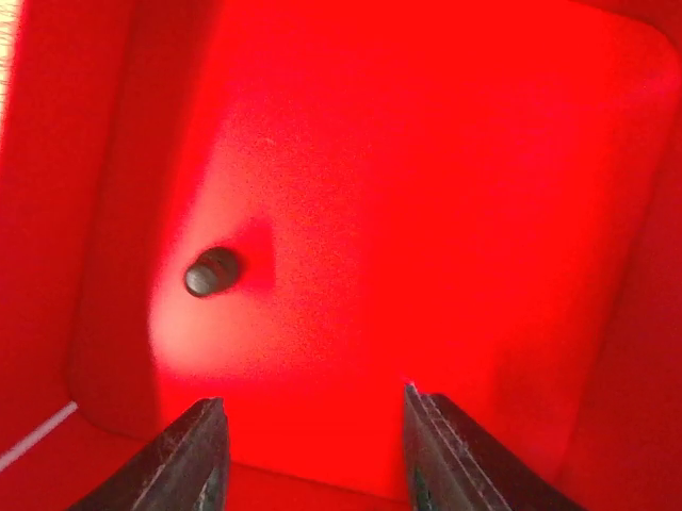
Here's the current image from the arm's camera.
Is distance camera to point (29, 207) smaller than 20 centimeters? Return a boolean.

True

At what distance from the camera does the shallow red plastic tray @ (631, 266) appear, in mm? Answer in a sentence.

The depth of the shallow red plastic tray @ (631, 266) is 160 millimeters.

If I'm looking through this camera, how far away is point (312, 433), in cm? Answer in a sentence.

Point (312, 433) has a depth from the camera of 16.5 centimeters.

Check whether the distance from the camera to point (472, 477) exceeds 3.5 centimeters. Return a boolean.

True

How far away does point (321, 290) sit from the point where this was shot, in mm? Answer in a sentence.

From the lens, point (321, 290) is about 160 millimeters away.

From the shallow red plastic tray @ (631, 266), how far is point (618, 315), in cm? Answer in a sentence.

In the real scene, the shallow red plastic tray @ (631, 266) and point (618, 315) are separated by 1.7 centimeters, point to point.

